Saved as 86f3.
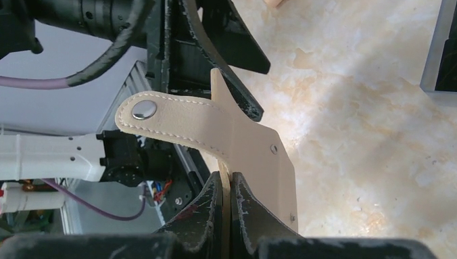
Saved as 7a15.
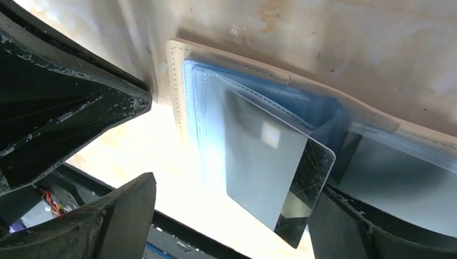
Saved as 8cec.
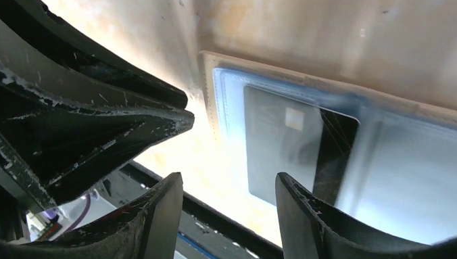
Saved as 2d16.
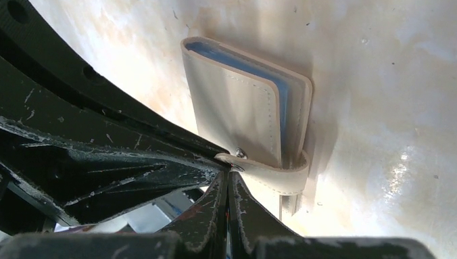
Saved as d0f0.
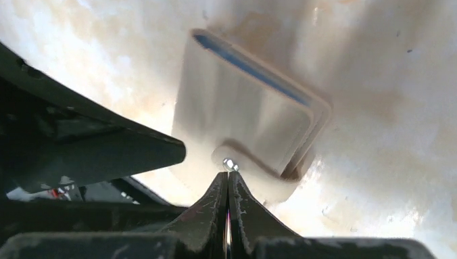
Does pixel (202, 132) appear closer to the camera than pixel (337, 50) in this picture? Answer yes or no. No.
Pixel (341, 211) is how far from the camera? 6.2 inches.
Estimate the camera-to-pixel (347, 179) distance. 5.7 inches.
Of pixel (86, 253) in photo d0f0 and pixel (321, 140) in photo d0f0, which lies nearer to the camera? Pixel (86, 253) in photo d0f0.
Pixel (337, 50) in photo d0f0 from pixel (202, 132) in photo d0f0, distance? 3.3 inches.
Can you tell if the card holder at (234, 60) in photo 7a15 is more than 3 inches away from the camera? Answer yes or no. Yes.
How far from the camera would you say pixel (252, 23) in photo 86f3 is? 19.4 inches.
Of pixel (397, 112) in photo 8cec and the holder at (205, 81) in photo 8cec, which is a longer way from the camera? The holder at (205, 81) in photo 8cec.
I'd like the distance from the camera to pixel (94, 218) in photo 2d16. 5.8 inches.
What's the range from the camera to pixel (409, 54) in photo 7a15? 3.7 inches.
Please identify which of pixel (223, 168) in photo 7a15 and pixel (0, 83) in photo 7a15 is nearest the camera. Pixel (0, 83) in photo 7a15.
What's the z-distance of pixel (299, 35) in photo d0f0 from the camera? 4.9 inches.
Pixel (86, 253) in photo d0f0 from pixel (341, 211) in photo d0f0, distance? 5.9 inches.
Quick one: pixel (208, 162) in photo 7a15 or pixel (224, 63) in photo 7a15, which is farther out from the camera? Pixel (208, 162) in photo 7a15.
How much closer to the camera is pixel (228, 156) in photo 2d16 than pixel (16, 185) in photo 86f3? 28.3 inches.
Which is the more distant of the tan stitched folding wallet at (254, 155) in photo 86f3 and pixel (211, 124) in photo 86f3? The tan stitched folding wallet at (254, 155) in photo 86f3.
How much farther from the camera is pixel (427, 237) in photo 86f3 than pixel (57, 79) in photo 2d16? 6.8 inches.
